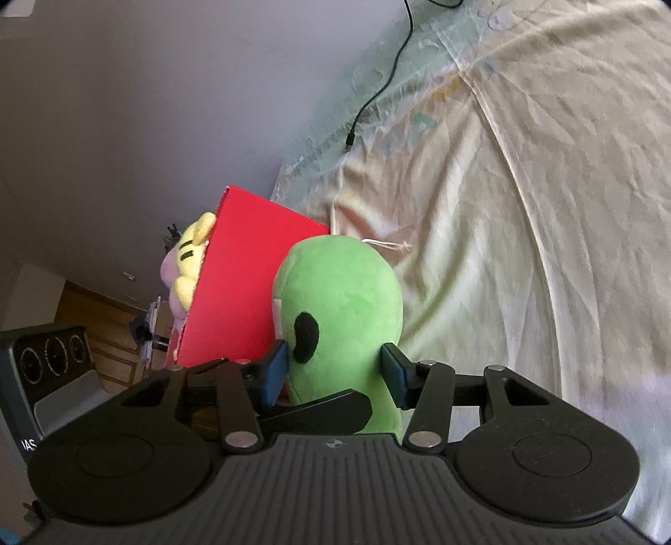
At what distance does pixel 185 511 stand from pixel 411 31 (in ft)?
1.934

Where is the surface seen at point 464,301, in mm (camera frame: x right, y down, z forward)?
(83, 18, 193)

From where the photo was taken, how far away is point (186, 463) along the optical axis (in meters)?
0.045

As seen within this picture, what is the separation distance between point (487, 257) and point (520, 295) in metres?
0.038

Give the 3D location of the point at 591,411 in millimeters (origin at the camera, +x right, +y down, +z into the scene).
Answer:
(118, 64, 99)

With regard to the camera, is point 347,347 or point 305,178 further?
point 305,178

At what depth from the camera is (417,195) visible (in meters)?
0.271

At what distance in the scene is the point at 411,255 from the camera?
0.253m

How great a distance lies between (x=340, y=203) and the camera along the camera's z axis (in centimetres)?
40.7

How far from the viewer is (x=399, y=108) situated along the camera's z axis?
1.151 ft

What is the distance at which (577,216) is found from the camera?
13.5 centimetres

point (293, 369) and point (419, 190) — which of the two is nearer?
point (293, 369)

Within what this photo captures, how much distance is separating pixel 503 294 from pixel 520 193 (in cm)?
6.8

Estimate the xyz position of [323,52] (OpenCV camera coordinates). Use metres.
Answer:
(-0.030, -0.432, 0.494)

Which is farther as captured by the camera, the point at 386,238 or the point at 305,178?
the point at 305,178

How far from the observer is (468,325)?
0.603 ft

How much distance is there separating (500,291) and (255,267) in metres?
0.234

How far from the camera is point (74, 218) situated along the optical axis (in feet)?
3.058

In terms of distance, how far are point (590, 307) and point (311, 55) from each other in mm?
617

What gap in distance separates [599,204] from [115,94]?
896 mm

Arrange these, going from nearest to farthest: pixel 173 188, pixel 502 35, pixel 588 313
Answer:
pixel 588 313 < pixel 502 35 < pixel 173 188

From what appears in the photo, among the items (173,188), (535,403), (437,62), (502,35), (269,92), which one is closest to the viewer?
(535,403)

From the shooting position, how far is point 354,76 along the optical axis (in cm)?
53.9
